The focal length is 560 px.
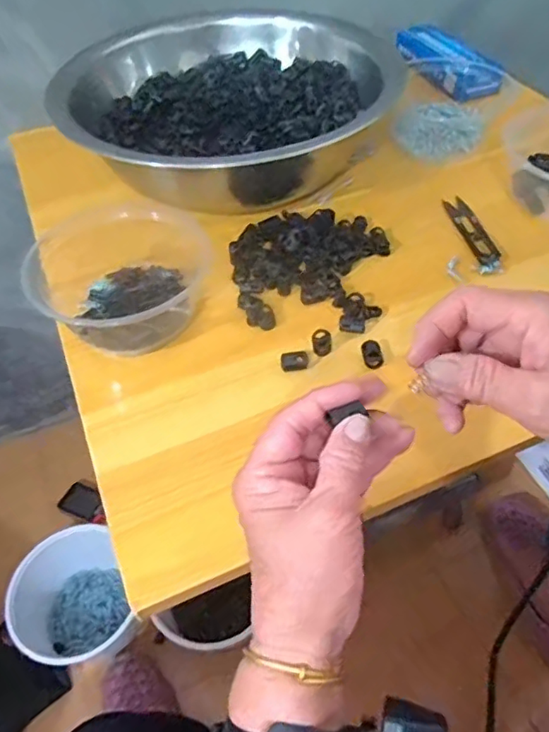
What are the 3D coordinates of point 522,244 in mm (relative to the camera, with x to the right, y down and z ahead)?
(217, -106, 495)

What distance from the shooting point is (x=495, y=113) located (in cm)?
61.3

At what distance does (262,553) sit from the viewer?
0.849 feet

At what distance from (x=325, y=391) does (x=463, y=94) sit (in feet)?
1.690

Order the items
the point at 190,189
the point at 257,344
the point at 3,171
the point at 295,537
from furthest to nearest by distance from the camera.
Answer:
the point at 3,171 > the point at 190,189 > the point at 257,344 > the point at 295,537

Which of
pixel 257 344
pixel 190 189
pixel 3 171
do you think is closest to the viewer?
pixel 257 344

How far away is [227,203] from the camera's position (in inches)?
20.42

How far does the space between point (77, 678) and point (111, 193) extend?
24.33 inches

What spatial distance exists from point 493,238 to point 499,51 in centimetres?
72.8

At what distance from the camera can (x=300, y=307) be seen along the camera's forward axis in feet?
1.490

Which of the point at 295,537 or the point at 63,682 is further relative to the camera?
the point at 63,682

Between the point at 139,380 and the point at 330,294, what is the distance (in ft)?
0.548

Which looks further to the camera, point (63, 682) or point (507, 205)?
point (63, 682)

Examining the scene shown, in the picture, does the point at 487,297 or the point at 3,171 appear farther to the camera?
the point at 3,171

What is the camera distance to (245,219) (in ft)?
1.706

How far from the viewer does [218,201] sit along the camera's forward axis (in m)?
0.517

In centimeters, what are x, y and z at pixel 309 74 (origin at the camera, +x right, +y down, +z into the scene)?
(3.9, -32.3, 62.8)

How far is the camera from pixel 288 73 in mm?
639

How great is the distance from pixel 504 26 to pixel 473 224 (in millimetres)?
701

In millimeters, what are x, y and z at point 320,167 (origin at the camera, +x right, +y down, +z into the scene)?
(46, -196, 560)

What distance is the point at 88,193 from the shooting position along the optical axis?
0.572m

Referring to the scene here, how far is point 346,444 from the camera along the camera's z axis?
0.270 m

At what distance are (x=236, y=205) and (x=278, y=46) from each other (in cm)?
22.3
